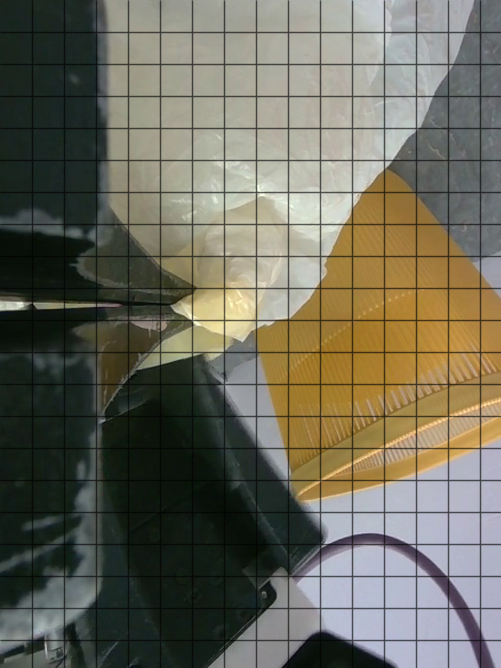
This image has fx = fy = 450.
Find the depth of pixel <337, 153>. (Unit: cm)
Approx. 16.8 cm
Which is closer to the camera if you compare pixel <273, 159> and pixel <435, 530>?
Pixel <273, 159>
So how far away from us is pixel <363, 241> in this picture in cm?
Approx. 40.2 cm
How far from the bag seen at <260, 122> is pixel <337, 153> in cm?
Approx. 3.2 cm
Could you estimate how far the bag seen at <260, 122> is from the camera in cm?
Approx. 15.7 cm
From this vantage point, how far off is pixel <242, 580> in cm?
Approx. 17.4 cm
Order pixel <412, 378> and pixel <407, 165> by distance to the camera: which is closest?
Pixel <412, 378>
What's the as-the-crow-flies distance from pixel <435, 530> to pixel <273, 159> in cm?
Approx. 71.7 cm
